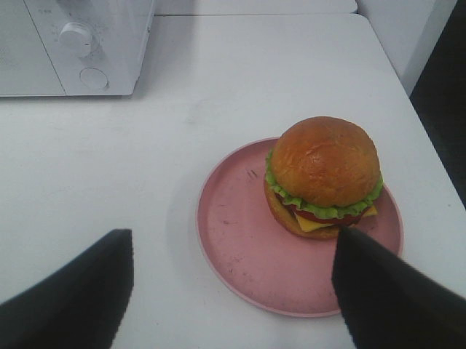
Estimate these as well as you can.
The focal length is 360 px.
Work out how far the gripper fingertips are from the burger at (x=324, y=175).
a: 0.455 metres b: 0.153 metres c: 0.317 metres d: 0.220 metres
d
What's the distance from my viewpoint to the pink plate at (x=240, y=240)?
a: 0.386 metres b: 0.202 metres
a
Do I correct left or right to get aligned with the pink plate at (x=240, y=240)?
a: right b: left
a
